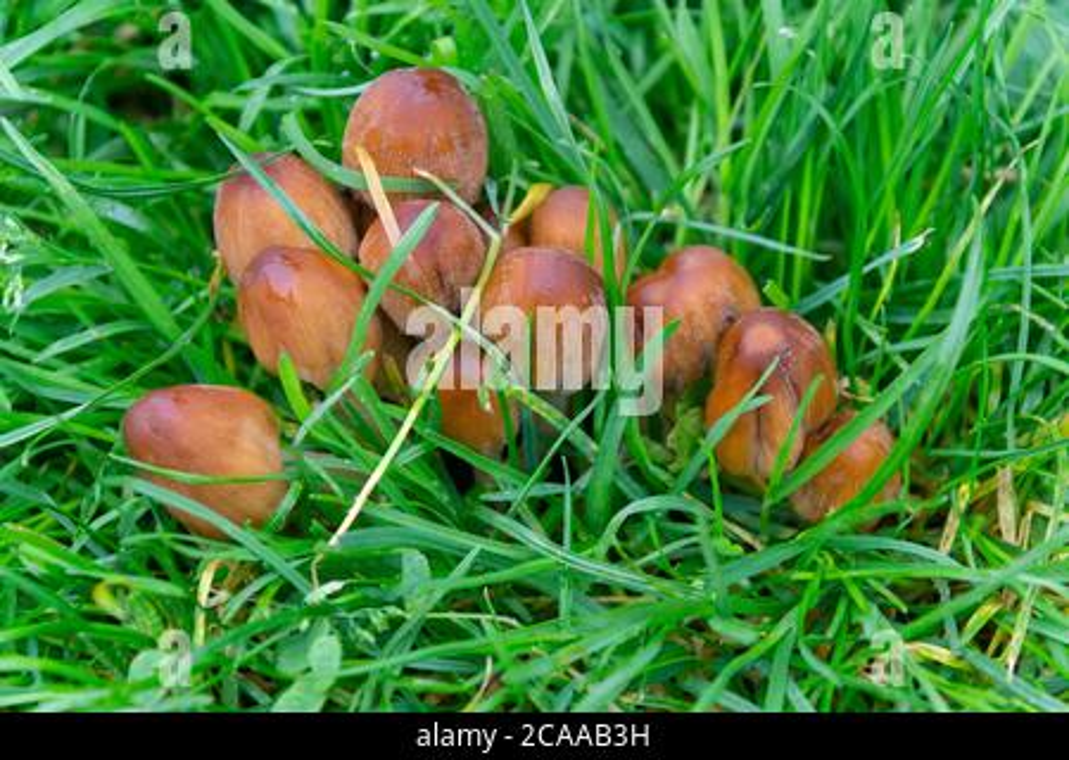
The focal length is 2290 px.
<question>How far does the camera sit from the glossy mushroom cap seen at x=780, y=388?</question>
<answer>Seen from the camera, the glossy mushroom cap seen at x=780, y=388 lies at a depth of 38.3 cm.</answer>
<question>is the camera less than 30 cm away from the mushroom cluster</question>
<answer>nope</answer>
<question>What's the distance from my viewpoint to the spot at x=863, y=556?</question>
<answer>The spot at x=863, y=556 lies at roughly 39.7 cm from the camera.</answer>
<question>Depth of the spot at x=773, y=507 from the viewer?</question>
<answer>The image puts the spot at x=773, y=507 at a depth of 40.8 cm.</answer>
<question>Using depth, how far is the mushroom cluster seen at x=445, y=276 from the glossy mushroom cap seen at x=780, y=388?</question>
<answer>The direct distance between the mushroom cluster seen at x=445, y=276 and the glossy mushroom cap seen at x=780, y=388 works out to 5.9 cm.</answer>
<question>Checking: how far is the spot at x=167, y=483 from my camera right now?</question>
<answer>Relative to the camera, the spot at x=167, y=483 sits at a depth of 38.3 cm.</answer>
